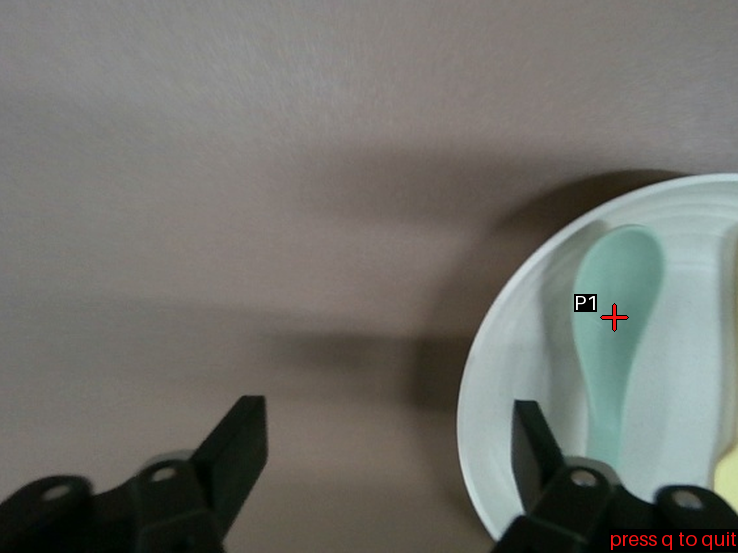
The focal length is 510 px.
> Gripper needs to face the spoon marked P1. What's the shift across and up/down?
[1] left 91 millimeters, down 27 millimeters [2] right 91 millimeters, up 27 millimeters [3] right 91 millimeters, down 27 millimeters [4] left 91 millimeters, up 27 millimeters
[2]
